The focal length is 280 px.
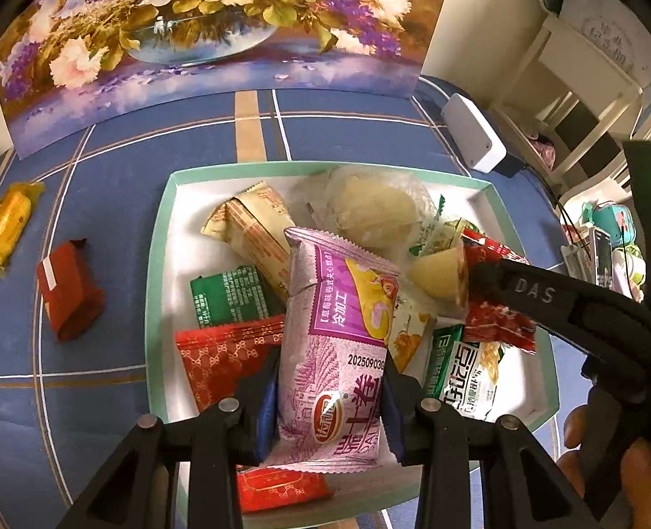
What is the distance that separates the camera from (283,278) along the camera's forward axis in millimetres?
142

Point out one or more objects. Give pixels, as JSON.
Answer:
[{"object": "flower painting", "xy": [203, 35]}, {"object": "yellow candy", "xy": [6, 223]}, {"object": "dark red packet", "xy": [71, 290]}]

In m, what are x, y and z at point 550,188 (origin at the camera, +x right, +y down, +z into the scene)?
(0.341, -0.123, 0.302)

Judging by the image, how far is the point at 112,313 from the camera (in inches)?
5.83

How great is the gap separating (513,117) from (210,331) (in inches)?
26.75

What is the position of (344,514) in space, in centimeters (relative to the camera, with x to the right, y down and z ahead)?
(1.0, 13.5, 10.3)

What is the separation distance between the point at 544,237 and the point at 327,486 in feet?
1.20

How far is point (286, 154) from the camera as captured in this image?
23.4 cm

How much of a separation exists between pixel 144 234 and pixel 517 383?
0.33 m

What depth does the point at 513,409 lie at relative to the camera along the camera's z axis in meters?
0.17

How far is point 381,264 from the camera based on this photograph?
0.387 feet

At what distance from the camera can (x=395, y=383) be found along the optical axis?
8.8 cm

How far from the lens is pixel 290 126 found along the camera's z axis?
0.830 ft

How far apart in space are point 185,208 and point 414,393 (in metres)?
0.19

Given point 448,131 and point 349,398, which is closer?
point 349,398

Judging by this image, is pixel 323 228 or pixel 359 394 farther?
pixel 323 228

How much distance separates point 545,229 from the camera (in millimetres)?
284
